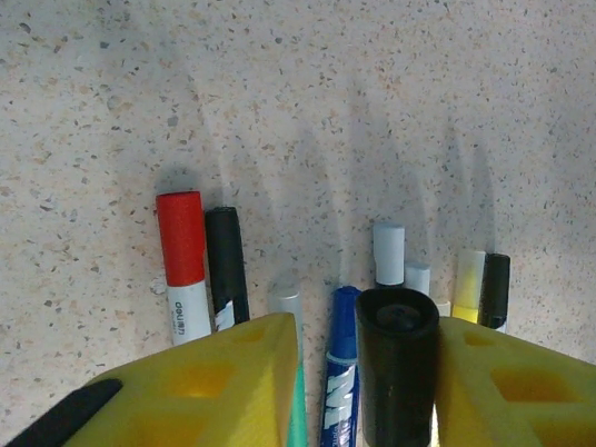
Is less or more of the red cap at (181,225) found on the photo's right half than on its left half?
Less
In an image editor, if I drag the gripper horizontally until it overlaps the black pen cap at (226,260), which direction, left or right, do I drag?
Left
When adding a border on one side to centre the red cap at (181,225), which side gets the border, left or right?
Left
